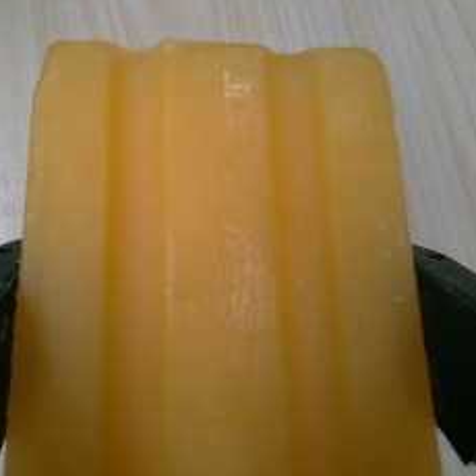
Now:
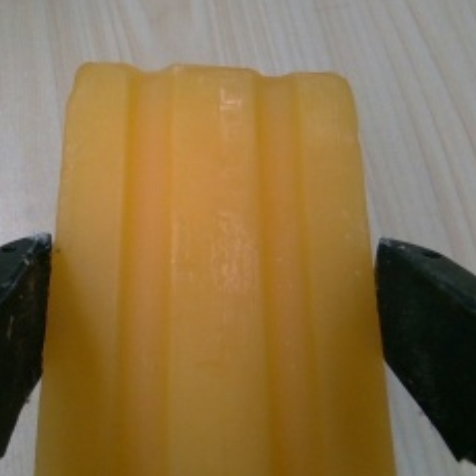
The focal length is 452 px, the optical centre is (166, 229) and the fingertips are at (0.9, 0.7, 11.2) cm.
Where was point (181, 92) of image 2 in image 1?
[174, 75]
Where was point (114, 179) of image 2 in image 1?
[90, 183]
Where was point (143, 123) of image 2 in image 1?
[127, 114]
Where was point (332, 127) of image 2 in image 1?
[362, 115]
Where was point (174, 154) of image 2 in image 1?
[163, 152]
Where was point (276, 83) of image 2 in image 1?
[292, 62]
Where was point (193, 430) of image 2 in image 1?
out of view
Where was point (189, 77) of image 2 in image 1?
[184, 57]
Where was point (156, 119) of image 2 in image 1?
[141, 109]
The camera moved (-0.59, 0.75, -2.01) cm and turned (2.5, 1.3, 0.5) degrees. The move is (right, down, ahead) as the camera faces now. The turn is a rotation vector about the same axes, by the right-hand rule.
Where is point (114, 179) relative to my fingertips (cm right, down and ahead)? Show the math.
Match in image 1: (90, 183)
Lens distortion: small
Corrected for the turn = (90, 183) rotated by (-2.5, -1.3, -0.5) degrees = (79, 203)
Disparity in x = 79 - 114 = -35 px
Pixels from centre = 79 - 166 = -87 px
Depth = (focal length · move right - pixels from centre · move ahead) / disparity = (452 · (-0.59) - (-87) · (-2.01)) / (-35) = (-266.68 - 174.87) / (-35) = -441.55 / (-35) = 12.6 cm
Right of the camera = (x - centre x) · depth / focal length = (114 - 166) · 12.6 / 452 = -1.4 cm
Down from the camera = (y - centre y) · depth / focal length = (179 - 229) · 12.6 / 452 = -1.4 cm
From the fingertips = (right, down, depth) - fingertips = (-1.4, -1.4, 12.6) - (0.9, 0.7, 11.2) = (-2.3, -2.1, 1.4) cm
Between the fingers? no
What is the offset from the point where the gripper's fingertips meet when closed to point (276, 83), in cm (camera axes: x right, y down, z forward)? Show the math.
Match in image 1: (292, 62)
Lens distortion: small
Corrected for the turn = (292, 62) rotated by (-2.5, -1.3, -0.5) degrees = (278, 84)
Disparity in x = 278 - 276 = 2 px, too small to triangulate
Depth by eye ≈ 12.9 cm
Right of the camera = (x - centre x) · depth / focal length = (276 - 166) · 12.9 / 452 = 3.1 cm
Down from the camera = (y - centre y) · depth / focal length = (83 - 229) · 12.9 / 452 = -4.2 cm
From the fingertips = (right, down, depth) - fingertips = (3.1, -4.2, 12.9) - (0.9, 0.7, 11.2) = (2.2, -4.9, 1.7) cm
Between the fingers? no
